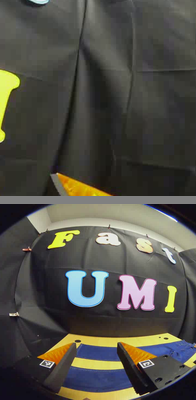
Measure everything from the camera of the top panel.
what depth is the spot at (56,63) at
94.1 cm or so.
Depth to the spot at (151,98), please.
84.6 cm or so.
For the spot at (151,44) and the spot at (89,48), whose distance to the camera is larger?
The farther one is the spot at (89,48).
Which is farther from the spot the photo was taken from, the spot at (84,29) or the spot at (32,33)?
That would be the spot at (84,29).
